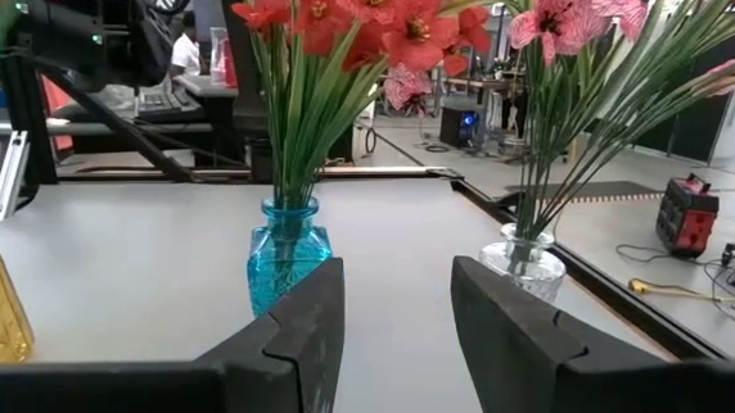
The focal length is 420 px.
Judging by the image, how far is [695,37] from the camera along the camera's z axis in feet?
0.946

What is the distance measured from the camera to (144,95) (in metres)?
1.173

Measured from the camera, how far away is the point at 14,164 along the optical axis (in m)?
0.598

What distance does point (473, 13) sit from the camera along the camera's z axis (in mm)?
208

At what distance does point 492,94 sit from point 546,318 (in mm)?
5287

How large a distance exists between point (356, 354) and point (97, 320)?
238 millimetres

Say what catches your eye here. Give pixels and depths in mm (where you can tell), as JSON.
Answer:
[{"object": "clear glass vase", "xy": [522, 267]}, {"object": "blue vase", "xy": [285, 267], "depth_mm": 320}]

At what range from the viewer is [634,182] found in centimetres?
435.1

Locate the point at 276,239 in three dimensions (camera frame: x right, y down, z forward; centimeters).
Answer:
(-7.1, 2.6, 32.4)

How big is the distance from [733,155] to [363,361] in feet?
22.399

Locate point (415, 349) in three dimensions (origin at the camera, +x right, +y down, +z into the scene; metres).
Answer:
(0.041, 0.123, 0.358)

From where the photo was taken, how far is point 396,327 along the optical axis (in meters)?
0.386

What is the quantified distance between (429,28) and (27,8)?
309mm

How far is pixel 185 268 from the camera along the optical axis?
464 mm

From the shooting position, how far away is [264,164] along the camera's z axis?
2.419 feet

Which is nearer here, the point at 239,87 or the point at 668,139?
the point at 239,87

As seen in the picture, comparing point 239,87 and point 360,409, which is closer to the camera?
point 360,409

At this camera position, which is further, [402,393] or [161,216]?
[161,216]
